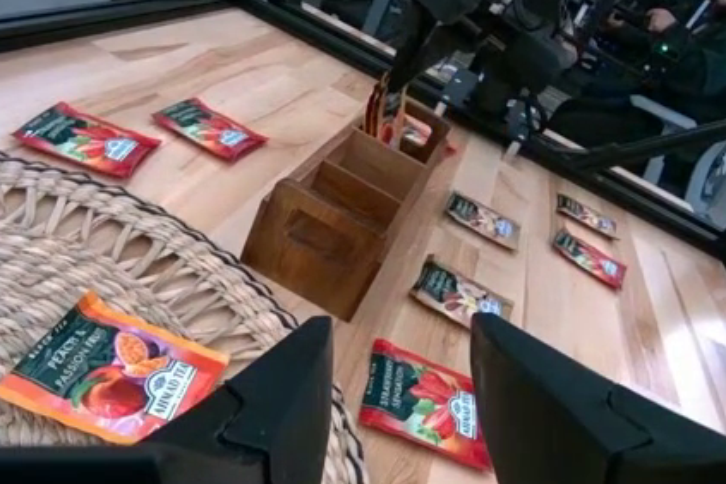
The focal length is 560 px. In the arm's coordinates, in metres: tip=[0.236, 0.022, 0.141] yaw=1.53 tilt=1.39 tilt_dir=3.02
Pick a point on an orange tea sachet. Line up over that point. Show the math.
Orange tea sachet: pixel (108, 376)
Spot straight below the gripper: below the picture
Error right in the picture ≈ -0.066 m
Error up in the picture ≈ 0.086 m
Picture right, in the arm's axes = (cos(yaw), sin(yaw)) = (cos(1.53), sin(1.53)) = (0.041, 0.999)
Picture up, in the arm's axes = (-sin(yaw), cos(yaw)) = (-0.999, 0.041)
Move = error right · picture right + error up · picture up = -0.066 · (0.041, 0.999) + 0.086 · (-0.999, 0.041) = (-0.089, -0.062) m
New position = tip + move = (0.236, 0.022) + (-0.089, -0.062) = (0.147, -0.040) m
Length of the move = √((-0.089)² + (-0.062)²) = 0.108 m
Lined up before moving (within 0.02 m)? 0.108 ≥ 0.02, so no
